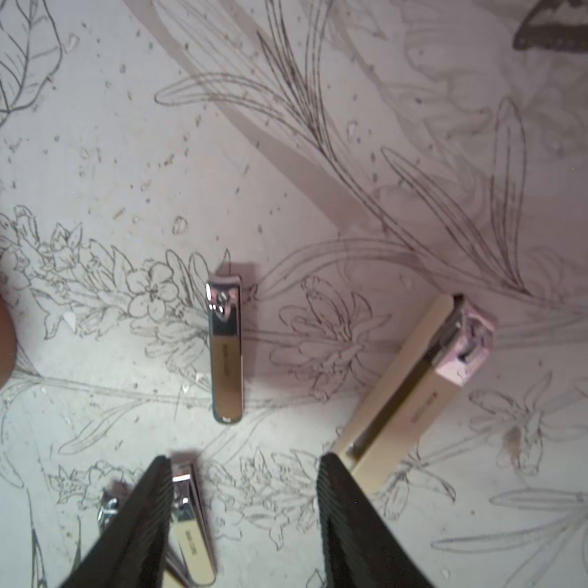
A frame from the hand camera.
> sideways offset the small clipper located at <446, 350> vs gripper
Answer in centimeters. Use a full sentence.
Lining my fingers up with the small clipper located at <446, 350> takes a sideways move of 6.7 cm to the right.
> by how far is the small clipper located at <446, 350> above or below the gripper axis in the wrist cam image
Answer in centimeters. Use a full sentence.
In the eye-in-hand camera, the up/down gap between the gripper's aim and the small clipper located at <446, 350> is 2.1 cm up.
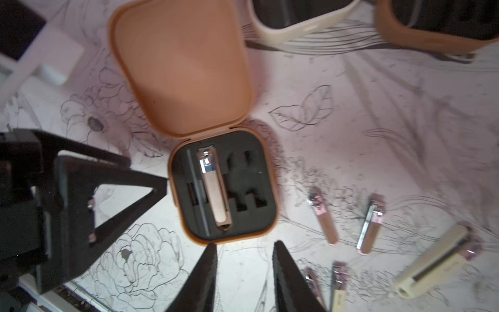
> sideways offset the small clipper located at <439, 271> vs gripper
Answer in centimeters. Use a full sentence.
Lining my fingers up with the small clipper located at <439, 271> takes a sideways move of 18.2 cm to the right.
> by how far is the small clipper located at <439, 271> above or below the gripper axis in the wrist cam image
Answer in centimeters. Use a full sentence.
In the eye-in-hand camera, the up/down gap between the gripper's aim and the small clipper located at <439, 271> is 8.0 cm down.
